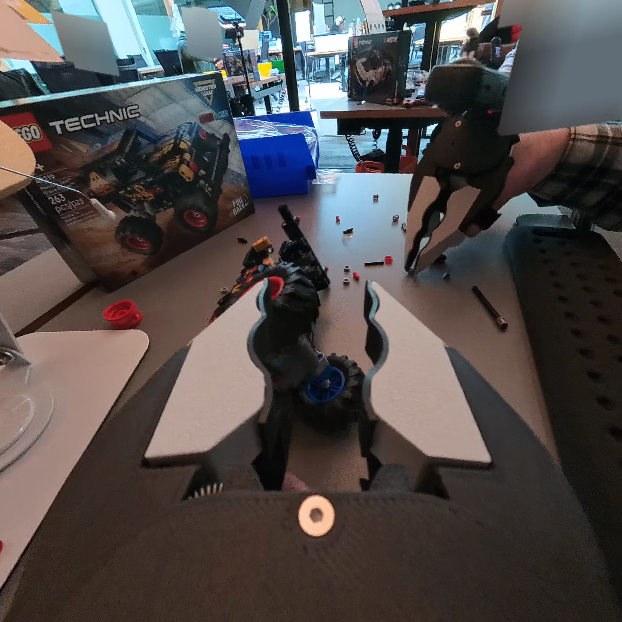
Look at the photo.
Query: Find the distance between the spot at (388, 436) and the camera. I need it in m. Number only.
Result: 0.066
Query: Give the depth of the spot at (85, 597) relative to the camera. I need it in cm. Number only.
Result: 4.1
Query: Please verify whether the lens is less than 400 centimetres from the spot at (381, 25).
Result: yes
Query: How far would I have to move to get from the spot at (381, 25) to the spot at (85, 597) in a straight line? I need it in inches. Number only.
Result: 94.5
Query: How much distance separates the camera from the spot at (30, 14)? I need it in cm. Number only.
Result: 16.6
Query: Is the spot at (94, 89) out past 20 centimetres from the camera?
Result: yes
